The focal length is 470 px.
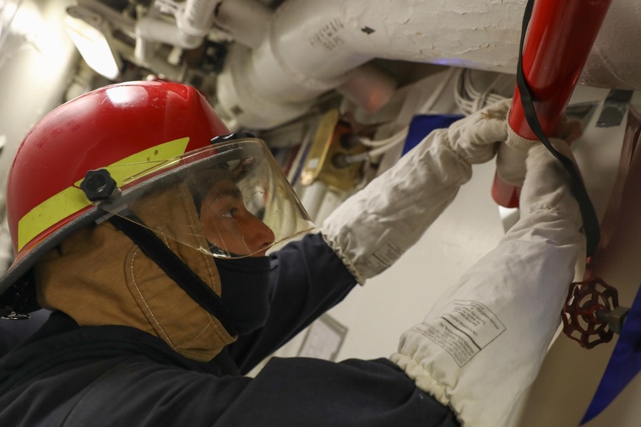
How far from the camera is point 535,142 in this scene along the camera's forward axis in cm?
74

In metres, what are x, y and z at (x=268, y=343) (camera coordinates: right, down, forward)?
(-0.13, 0.32, 1.16)

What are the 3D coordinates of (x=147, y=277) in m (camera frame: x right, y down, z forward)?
(-0.30, 0.11, 0.82)

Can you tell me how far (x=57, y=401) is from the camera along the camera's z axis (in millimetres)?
645

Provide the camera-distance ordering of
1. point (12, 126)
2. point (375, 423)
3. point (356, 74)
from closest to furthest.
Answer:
point (375, 423) < point (356, 74) < point (12, 126)

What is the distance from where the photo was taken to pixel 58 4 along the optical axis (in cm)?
203

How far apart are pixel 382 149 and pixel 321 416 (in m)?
1.14

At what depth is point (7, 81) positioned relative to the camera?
1.87 meters

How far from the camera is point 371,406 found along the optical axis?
57 centimetres

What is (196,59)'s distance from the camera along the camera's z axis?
2486mm

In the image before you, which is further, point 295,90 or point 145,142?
point 295,90

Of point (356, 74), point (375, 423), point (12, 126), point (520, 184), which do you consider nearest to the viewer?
point (375, 423)

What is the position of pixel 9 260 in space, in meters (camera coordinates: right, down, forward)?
(-1.70, 0.25, 2.58)

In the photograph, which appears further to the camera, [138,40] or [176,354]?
[138,40]

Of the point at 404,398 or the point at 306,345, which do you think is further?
the point at 306,345

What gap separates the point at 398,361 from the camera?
2.01ft

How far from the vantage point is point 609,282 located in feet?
2.48

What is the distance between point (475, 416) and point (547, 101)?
43 centimetres

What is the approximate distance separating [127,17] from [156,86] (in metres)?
1.64

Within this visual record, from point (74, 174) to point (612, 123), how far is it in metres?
0.99

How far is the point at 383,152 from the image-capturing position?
1668 millimetres

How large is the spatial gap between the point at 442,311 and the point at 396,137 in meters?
0.96

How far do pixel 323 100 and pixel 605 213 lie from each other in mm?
1714
